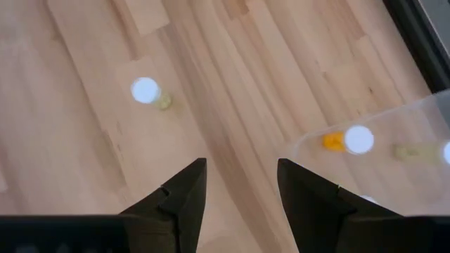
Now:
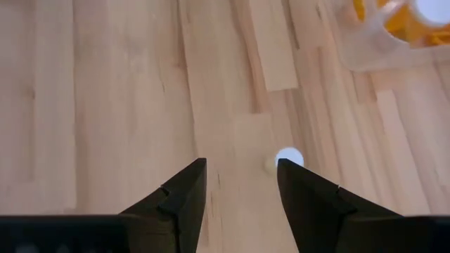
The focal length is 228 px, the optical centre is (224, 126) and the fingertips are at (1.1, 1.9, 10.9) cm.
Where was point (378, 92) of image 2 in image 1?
[248, 2]
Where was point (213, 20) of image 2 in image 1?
out of view
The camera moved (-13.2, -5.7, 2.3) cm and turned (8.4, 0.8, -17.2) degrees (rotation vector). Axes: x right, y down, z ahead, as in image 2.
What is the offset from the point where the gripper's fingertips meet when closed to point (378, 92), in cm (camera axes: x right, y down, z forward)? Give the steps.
In image 1: (248, 2)
Lens distortion: small
Without the rotation = (248, 2) rotated by (-8.4, -0.8, 17.2) degrees = (272, 53)
Disparity in x = 272 − 378 = -106 px
Pixels from centre = 272 − 224 = 48 px
Depth = (focal length × move right − pixels from centre × move ahead) ÷ disparity = (228 × (-13.2) − 48 × 2.3) ÷ (-106) = (-3009.6 − 110.4) ÷ (-106) = -3120 ÷ (-106) = 29.4 cm
Right of the camera ≈ 20.2 cm
Down from the camera ≈ -4.5 cm
Offset = (right, down, depth) − fingertips = (20.2, -4.5, 29.4) − (1.1, 1.9, 10.9) = (19.1, -6.4, 18.5) cm
Is that point where the fingertips would close? no
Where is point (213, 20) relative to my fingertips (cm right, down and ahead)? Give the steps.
In image 1: out of view, so can't triangulate
Depth by eye ≈ 30.5 cm
Right of the camera ≈ -1.5 cm
Down from the camera ≈ -14.4 cm
Offset = (right, down, depth) − fingertips = (-1.5, -14.4, 30.5) − (1.1, 1.9, 10.9) = (-2.6, -16.3, 19.6) cm
Is that point where the fingertips would close? no
